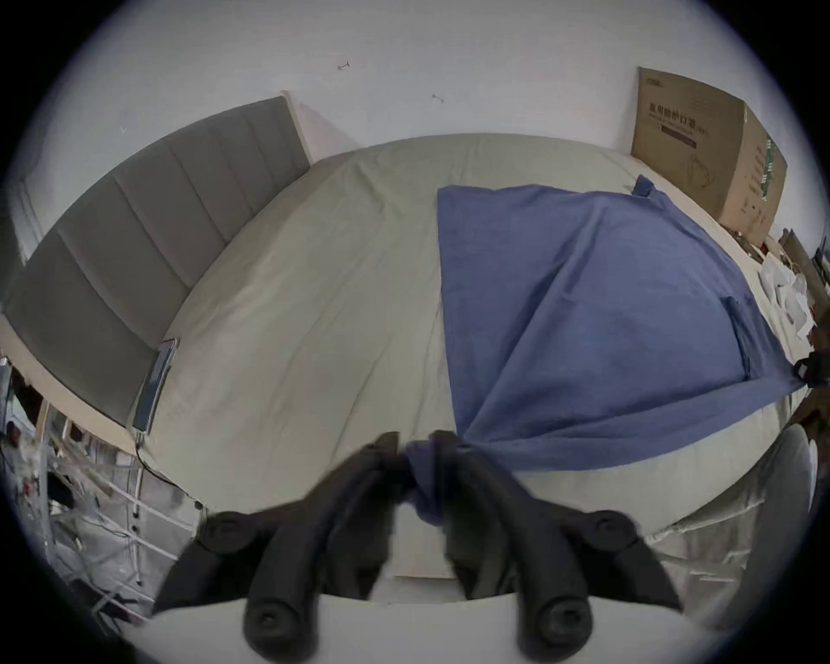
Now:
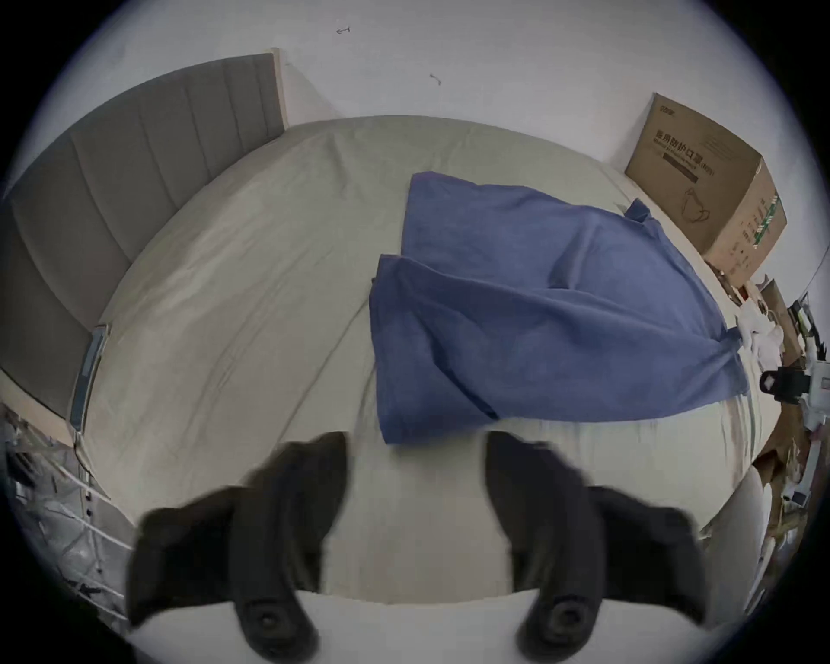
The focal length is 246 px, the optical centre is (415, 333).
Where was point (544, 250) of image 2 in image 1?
[559, 235]
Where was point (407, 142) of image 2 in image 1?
[426, 161]
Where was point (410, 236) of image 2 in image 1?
[446, 239]
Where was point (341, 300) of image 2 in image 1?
[400, 291]
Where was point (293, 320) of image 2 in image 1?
[362, 310]
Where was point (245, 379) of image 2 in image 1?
[326, 356]
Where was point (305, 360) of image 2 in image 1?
[377, 336]
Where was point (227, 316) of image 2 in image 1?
[302, 314]
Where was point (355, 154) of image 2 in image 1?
[384, 178]
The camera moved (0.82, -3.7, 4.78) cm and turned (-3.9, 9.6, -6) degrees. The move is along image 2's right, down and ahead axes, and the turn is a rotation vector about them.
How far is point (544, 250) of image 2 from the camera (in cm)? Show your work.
Same point in image 1: (559, 235)
Lens distortion: too large to triangulate
Estimated depth ~ 24.8 cm
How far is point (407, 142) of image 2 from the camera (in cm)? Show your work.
Same point in image 1: (426, 161)
Lens distortion: too large to triangulate
Estimated depth ~ 44.6 cm
